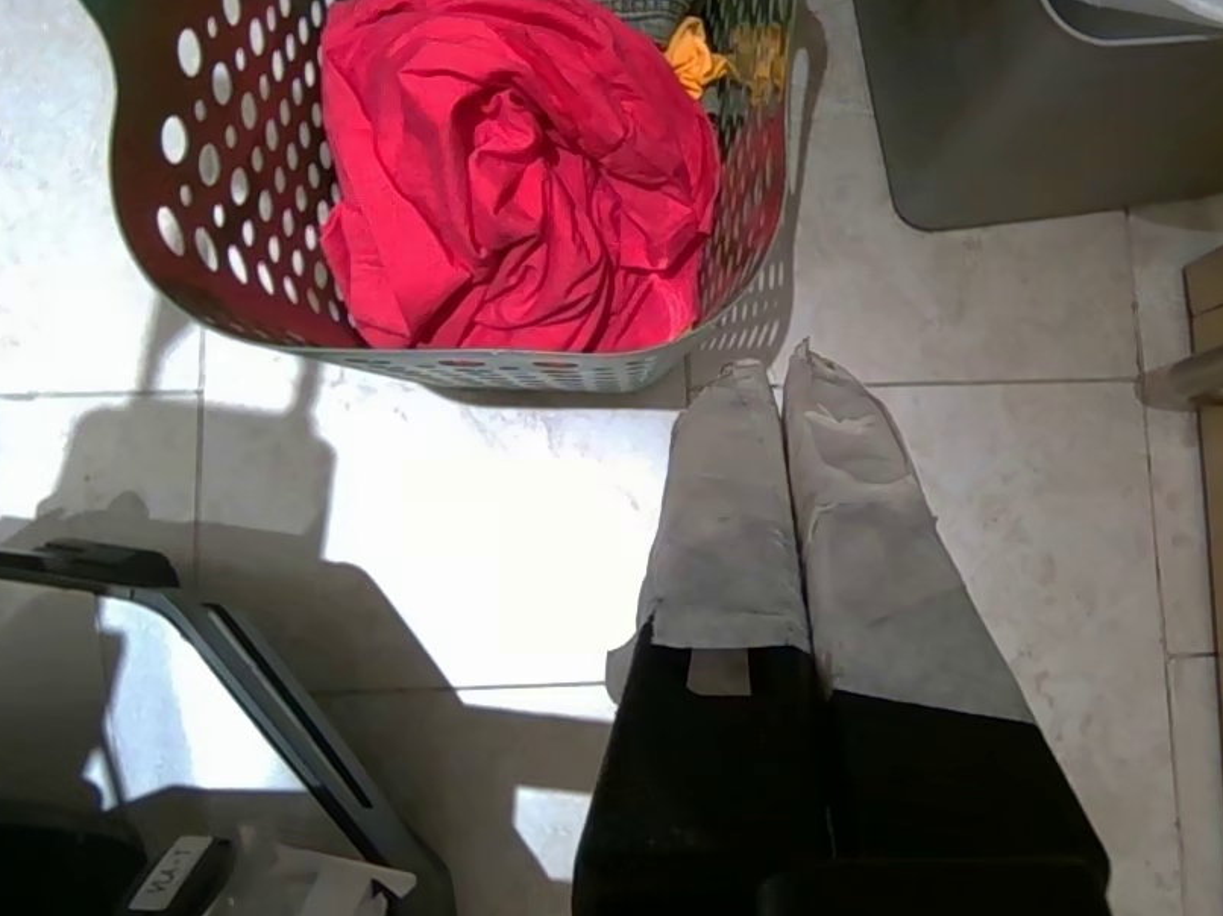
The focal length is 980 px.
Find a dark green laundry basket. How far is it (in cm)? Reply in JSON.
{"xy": [225, 167], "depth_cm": 44.8}
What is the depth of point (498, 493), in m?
0.666
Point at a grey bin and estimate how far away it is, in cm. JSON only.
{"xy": [1067, 106], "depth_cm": 51.4}
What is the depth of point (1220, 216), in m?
0.745
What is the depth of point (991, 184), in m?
0.635
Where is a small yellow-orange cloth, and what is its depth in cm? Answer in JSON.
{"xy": [697, 64], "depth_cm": 60.1}
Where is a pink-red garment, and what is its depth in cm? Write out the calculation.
Position in the image: (521, 137)
Edges: (334, 154), (718, 163)
Apparent span = √((718 − 334)² + (163 − 154)²) = 384 px
Real span ≈ 22.2 cm
Distance = focal length × real span ÷ apparent span = 980 × 22.2 ÷ 384 = 56.7 cm
